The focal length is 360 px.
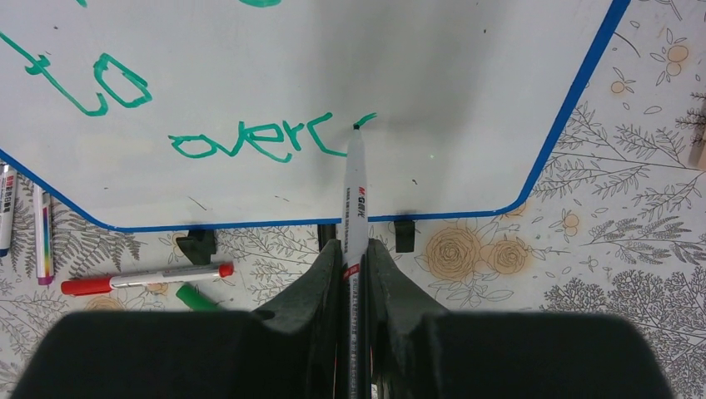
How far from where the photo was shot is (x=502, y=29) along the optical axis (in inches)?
5.22

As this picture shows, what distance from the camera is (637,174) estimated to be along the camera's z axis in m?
0.254

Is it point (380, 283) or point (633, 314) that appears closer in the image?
point (380, 283)

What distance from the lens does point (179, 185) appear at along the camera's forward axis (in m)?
0.221

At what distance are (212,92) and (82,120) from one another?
7.1cm

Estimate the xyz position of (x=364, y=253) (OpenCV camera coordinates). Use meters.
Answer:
(0.003, 0.017, 0.125)

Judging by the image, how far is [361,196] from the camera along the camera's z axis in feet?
0.476

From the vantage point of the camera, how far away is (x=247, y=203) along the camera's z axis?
0.235 m

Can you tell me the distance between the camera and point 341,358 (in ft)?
0.320

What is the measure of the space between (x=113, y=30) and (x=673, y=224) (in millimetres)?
354

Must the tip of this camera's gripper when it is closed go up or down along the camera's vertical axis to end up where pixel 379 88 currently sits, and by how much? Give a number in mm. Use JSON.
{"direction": "up", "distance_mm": 69}

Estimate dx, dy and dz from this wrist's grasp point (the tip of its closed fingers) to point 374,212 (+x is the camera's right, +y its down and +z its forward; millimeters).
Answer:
(13, -12, 97)

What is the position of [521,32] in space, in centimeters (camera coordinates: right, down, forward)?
(6.2, -6.4, 13.3)

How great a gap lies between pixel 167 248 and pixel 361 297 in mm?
235

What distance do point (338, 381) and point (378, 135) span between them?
0.121 meters

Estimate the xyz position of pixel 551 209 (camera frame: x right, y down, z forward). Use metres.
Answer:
(0.143, 0.004, 0.262)

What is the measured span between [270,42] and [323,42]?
2.1 centimetres

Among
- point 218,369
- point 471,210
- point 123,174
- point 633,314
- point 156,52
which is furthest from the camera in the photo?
point 633,314

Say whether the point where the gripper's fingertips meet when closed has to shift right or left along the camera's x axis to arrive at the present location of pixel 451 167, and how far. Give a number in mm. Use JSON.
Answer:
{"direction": "right", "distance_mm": 54}

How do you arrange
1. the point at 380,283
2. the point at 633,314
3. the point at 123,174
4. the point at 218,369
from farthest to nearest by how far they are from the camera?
1. the point at 633,314
2. the point at 123,174
3. the point at 380,283
4. the point at 218,369

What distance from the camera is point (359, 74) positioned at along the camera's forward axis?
15.3 cm

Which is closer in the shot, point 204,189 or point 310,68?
point 310,68

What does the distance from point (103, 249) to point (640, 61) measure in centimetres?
42.6

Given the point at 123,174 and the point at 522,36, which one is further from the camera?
the point at 123,174

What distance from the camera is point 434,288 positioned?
0.907ft

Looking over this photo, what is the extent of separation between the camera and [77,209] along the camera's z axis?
24.1 centimetres

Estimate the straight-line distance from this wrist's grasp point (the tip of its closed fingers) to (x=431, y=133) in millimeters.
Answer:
73
